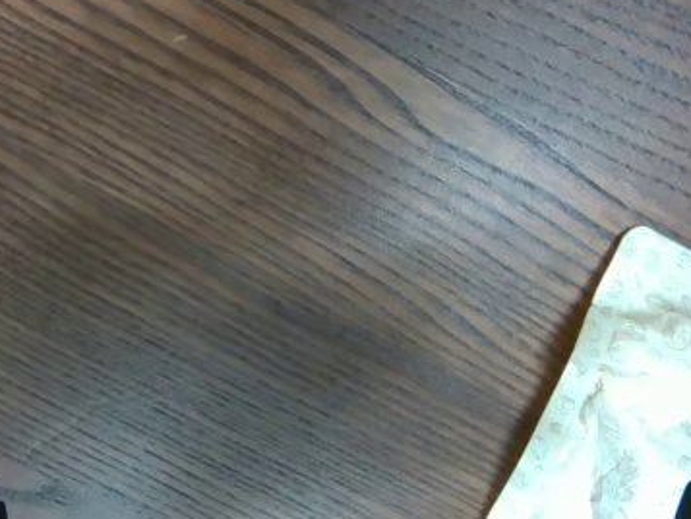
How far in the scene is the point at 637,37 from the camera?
0.18m

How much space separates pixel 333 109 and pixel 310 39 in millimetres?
20

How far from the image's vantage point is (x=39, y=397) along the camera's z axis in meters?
0.19

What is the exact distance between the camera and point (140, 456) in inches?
7.63

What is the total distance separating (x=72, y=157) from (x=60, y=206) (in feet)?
0.05

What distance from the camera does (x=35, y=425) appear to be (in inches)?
7.51

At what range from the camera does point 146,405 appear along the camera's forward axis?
191 mm

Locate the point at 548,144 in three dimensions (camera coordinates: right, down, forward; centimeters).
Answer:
(5.9, -3.3, 18.5)

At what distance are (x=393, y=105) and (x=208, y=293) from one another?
0.252 feet

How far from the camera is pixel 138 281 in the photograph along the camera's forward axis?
0.19 meters

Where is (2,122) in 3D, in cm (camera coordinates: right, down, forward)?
(-9.7, -3.9, 17.7)

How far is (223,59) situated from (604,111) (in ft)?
0.36

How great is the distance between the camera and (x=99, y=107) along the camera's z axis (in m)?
0.18

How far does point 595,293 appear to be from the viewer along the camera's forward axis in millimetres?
188

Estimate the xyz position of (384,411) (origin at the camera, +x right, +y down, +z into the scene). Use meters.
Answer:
(0.012, 0.048, 0.195)

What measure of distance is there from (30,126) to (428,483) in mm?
161

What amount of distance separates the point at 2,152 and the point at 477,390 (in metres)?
0.16

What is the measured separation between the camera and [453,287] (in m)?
0.19
